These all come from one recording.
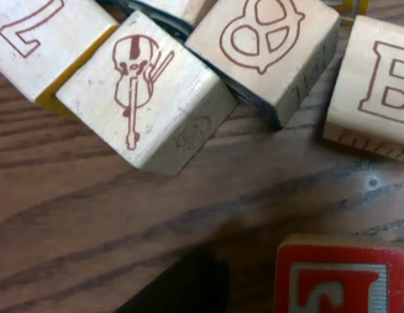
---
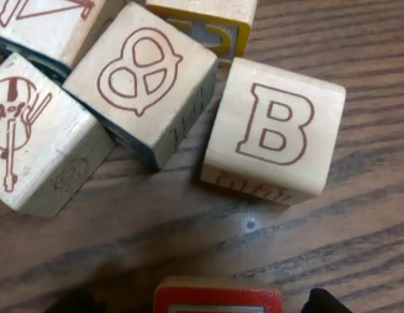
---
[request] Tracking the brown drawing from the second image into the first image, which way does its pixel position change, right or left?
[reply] right
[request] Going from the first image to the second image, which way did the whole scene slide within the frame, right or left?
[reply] left
